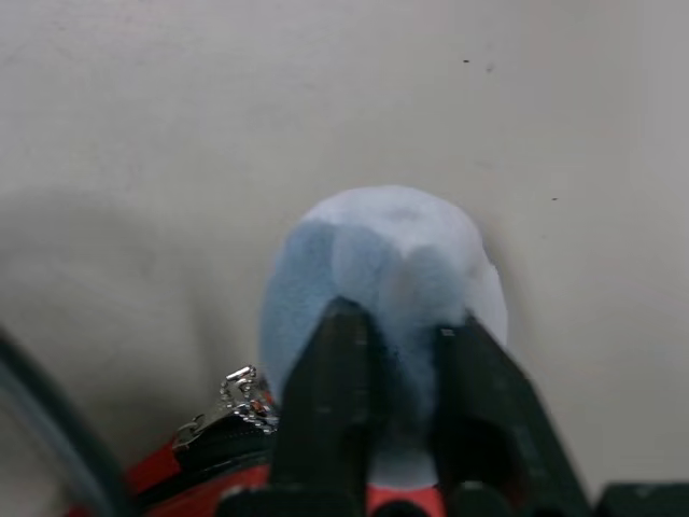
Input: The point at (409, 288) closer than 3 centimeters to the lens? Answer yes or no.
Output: no
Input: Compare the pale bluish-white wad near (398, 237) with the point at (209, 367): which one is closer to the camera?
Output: pale bluish-white wad near (398, 237)
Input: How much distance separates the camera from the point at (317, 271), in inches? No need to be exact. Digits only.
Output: 4
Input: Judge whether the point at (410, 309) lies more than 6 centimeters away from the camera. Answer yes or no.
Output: yes
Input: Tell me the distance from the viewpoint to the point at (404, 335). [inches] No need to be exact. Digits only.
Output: 3
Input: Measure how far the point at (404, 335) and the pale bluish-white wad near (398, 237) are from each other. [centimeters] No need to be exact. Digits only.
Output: 2
